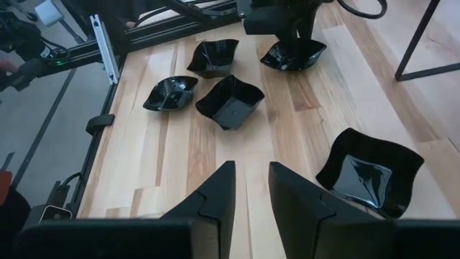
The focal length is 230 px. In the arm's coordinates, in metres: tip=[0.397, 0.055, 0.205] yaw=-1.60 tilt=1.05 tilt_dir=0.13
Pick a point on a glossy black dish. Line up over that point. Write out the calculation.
Glossy black dish: pixel (368, 173)
Where the gripper would land: (285, 254)
Offset right in the picture ≈ 0.114 m
Offset up in the picture ≈ 0.084 m
Picture right, in the arm's axes = (cos(yaw), sin(yaw)) = (cos(-1.60), sin(-1.60)) = (-0.029, -1.000)
Picture up, in the arm's axes = (-sin(yaw), cos(yaw)) = (1.000, -0.029)
Move = offset right × picture right + offset up × picture up = 0.114 × (-0.029, -1.000) + 0.084 × (1.000, -0.029) = (0.081, -0.116) m
Goal = tip + move = (0.397, 0.055) + (0.081, -0.116) = (0.478, -0.061) m
Length of the move = √(0.081² + (-0.116)²) = 0.141 m
Lined up before the move (within 0.02 m)? 0.141 ≥ 0.02, so no
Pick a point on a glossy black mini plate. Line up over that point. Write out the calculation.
Glossy black mini plate: pixel (211, 62)
Where the gripper would land: (285, 254)
Offset right in the picture ≈ -0.092 m
Offset up in the picture ≈ 0.334 m
Picture right, in the arm's axes = (cos(yaw), sin(yaw)) = (cos(-1.60), sin(-1.60)) = (-0.029, -1.000)
Picture up, in the arm's axes = (-sin(yaw), cos(yaw)) = (1.000, -0.029)
Move = offset right × picture right + offset up × picture up = -0.092 × (-0.029, -1.000) + 0.334 × (1.000, -0.029) = (0.337, 0.082) m
Goal = tip + move = (0.397, 0.055) + (0.337, 0.082) = (0.734, 0.137) m
Length of the move = √(0.337² + 0.082²) = 0.347 m
Lined up before the move (within 0.02 m)? 0.347 ≥ 0.02, so no
